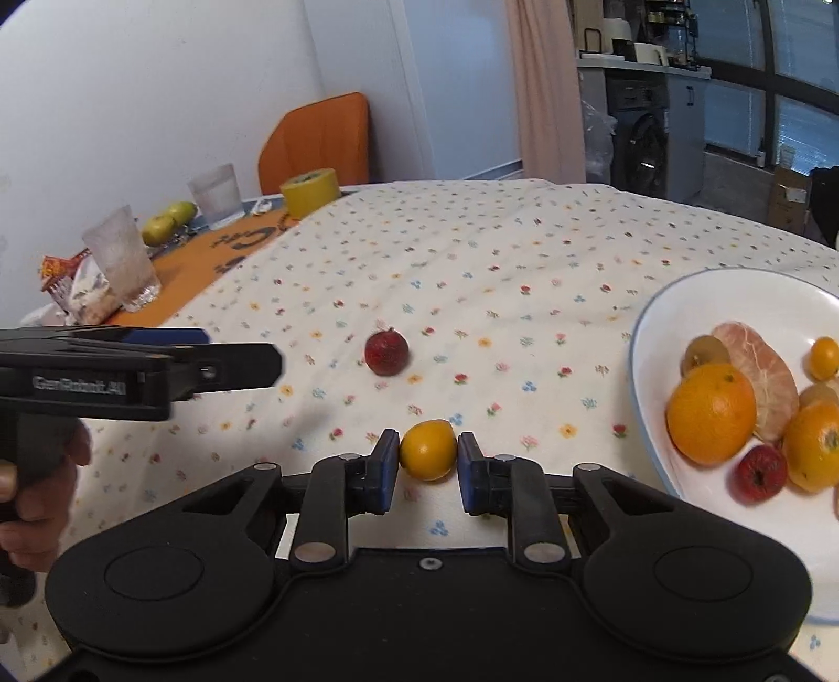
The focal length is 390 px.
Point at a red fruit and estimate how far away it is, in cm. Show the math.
Location: (386, 349)
Edges: (379, 331), (393, 374)
Apparent size = sqrt((393 - 379)^2 + (374 - 331)^2) = 45 px
Physical size ≈ 2.6 cm
Distance = focal length * physical size / apparent size = 390 * 2.6 / 45 = 22.5 cm
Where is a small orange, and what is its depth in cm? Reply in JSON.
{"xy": [712, 411], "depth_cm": 12.0}
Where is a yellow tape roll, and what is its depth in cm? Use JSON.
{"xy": [313, 190], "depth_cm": 47.4}
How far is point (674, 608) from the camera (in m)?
0.04
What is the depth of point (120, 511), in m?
0.17
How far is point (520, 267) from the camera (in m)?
0.29
